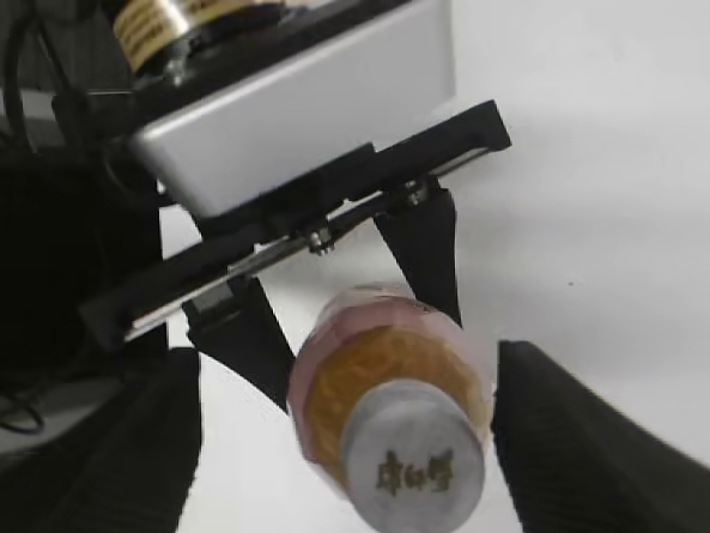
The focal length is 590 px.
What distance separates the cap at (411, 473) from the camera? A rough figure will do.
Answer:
5 in
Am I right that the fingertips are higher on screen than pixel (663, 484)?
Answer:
Yes
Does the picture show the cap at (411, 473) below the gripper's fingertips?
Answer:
Yes
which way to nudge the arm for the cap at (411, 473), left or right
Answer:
Right
